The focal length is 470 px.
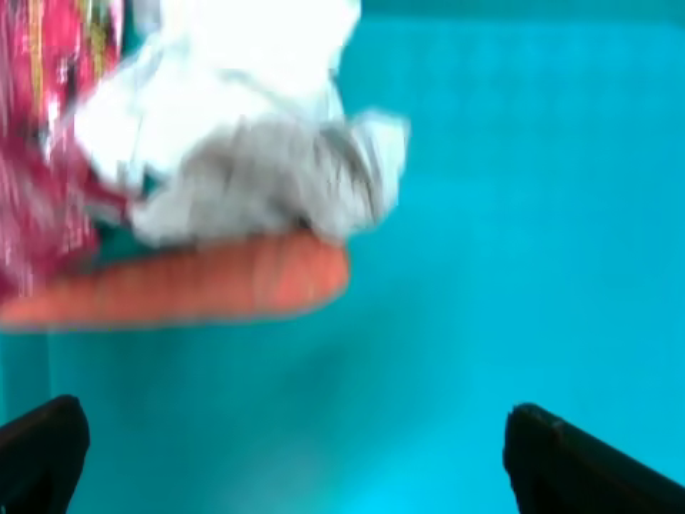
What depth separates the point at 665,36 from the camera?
197 millimetres

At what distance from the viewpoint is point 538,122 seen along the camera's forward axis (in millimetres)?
194

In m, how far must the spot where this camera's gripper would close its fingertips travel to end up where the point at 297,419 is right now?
0.103

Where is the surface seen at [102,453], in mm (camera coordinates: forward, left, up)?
(180, 98, -80)

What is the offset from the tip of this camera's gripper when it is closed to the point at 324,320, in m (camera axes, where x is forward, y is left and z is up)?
(0.094, -0.003, 0.008)

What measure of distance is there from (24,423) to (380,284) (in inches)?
5.41

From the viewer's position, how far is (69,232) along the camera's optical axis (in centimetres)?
14.3

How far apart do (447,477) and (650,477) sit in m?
0.151

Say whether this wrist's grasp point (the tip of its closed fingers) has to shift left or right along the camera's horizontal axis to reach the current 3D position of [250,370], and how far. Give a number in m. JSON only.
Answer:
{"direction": "left", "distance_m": 0.028}

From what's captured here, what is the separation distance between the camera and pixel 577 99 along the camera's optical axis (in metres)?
0.196

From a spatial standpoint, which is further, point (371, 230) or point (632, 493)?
point (371, 230)

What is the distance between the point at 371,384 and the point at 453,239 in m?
0.069

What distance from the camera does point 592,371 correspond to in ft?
0.688

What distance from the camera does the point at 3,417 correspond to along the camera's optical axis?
16.2 cm

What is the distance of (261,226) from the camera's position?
156 mm

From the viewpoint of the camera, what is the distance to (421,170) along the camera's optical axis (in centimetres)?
18.9

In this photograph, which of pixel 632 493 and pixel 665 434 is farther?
pixel 665 434

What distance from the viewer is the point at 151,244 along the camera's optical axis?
16.7cm

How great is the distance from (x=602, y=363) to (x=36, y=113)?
23.8 cm

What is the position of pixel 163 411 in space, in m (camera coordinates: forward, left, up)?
(0.182, 0.073, -0.063)

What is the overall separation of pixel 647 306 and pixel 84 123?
231 mm

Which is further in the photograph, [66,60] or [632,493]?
[66,60]

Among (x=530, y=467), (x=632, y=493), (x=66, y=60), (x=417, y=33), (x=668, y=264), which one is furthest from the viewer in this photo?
(x=668, y=264)

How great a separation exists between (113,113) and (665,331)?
0.236 metres

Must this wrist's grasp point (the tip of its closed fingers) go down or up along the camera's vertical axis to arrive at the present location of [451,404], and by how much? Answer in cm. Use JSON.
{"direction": "down", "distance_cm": 2.9}

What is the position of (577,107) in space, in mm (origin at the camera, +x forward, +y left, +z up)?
(196, -94, 60)

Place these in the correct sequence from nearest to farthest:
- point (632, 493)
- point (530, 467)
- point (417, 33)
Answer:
point (632, 493)
point (530, 467)
point (417, 33)
